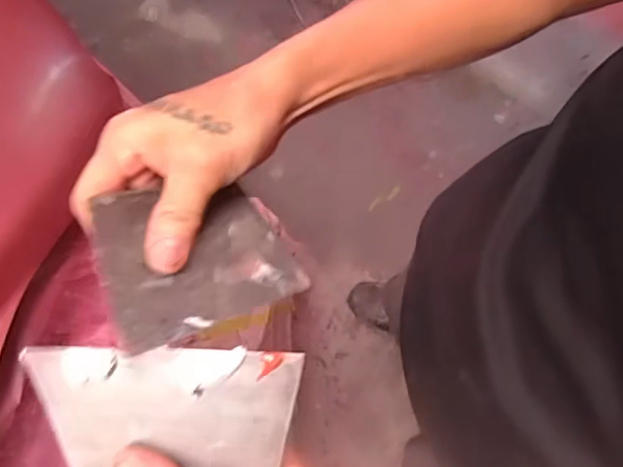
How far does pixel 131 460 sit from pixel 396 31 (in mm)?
282

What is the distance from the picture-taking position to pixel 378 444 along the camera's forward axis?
129.7 centimetres

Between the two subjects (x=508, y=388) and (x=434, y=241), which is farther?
(x=434, y=241)

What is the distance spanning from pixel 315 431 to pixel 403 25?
111.1 cm

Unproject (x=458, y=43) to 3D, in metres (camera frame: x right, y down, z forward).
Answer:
(0.099, -0.128, 0.368)

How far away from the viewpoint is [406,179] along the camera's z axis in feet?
4.963

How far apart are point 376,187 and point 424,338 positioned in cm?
106.8

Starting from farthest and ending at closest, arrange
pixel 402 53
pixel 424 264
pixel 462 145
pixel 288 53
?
pixel 462 145 > pixel 424 264 > pixel 402 53 > pixel 288 53

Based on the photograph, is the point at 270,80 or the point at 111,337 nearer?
the point at 270,80

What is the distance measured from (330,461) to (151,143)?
112.0 cm

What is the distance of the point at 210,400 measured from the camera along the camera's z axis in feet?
0.876

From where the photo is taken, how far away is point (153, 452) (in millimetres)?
274

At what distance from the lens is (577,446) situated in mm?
277

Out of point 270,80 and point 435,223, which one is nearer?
point 270,80

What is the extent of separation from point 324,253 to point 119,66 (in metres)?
0.877

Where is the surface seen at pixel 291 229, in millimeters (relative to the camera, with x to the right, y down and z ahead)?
(-53, -14, 1474)

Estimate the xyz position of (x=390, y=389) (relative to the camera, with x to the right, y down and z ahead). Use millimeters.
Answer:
(186, 368, 1355)

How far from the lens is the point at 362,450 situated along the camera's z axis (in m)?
1.280

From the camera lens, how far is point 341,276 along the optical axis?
4.895 ft

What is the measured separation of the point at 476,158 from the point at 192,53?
90.9 cm

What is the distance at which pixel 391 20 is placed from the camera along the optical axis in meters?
0.335

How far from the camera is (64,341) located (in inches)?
22.17

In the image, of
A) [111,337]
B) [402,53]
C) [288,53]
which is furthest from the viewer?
[111,337]
